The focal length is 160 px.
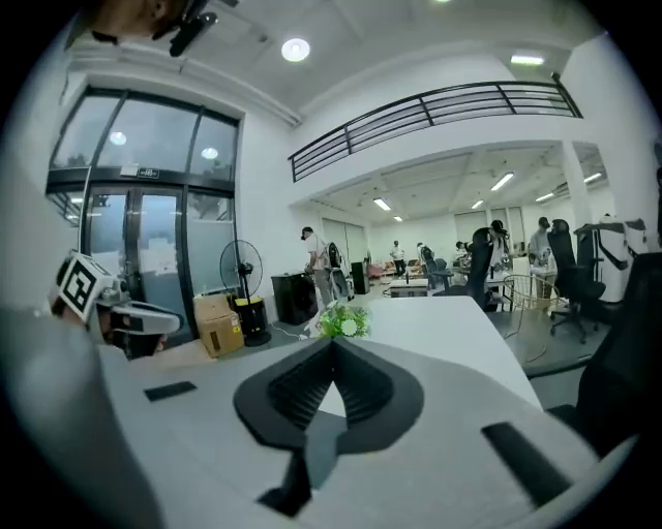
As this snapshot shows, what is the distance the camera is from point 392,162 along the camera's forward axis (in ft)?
6.866

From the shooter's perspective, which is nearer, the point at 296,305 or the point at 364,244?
the point at 296,305

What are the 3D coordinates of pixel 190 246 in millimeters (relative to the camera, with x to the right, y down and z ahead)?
(-2320, -208, 2025)

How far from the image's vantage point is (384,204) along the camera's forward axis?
3787mm

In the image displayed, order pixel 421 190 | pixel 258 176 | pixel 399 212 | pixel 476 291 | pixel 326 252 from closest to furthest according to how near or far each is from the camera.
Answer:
1. pixel 476 291
2. pixel 326 252
3. pixel 258 176
4. pixel 421 190
5. pixel 399 212

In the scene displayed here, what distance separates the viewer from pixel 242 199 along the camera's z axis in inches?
101.26

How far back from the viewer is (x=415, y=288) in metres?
2.206

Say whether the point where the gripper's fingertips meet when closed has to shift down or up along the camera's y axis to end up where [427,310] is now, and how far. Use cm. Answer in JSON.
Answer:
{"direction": "down", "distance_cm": 20.0}

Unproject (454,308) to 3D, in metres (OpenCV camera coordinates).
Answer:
(0.591, 0.239, 0.619)

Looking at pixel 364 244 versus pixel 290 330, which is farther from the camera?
pixel 364 244

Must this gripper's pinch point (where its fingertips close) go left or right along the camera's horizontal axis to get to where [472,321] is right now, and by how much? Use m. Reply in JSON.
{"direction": "right", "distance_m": 0.558}

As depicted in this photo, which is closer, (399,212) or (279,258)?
(279,258)

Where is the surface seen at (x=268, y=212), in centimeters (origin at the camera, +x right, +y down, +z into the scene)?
(-132.1, -96.9, 300.8)

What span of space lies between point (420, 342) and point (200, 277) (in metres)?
3.012

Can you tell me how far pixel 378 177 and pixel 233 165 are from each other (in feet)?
10.055

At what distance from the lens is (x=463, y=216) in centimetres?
460.0

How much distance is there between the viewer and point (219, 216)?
8.326 feet

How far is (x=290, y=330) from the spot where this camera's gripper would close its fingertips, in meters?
2.549

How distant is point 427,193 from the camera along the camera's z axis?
3.683 metres

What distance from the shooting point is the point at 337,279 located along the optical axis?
2.399 meters

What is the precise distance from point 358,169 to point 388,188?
137.8 cm

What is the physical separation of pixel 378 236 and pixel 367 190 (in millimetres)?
2920

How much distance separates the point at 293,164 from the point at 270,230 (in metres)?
1.879

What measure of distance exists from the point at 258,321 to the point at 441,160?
14.118 ft

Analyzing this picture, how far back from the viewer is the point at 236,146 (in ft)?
8.906

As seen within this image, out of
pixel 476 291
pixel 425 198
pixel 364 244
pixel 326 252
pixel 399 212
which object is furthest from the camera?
pixel 364 244

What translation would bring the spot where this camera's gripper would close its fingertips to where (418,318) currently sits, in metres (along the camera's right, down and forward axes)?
(0.391, 0.214, 0.511)
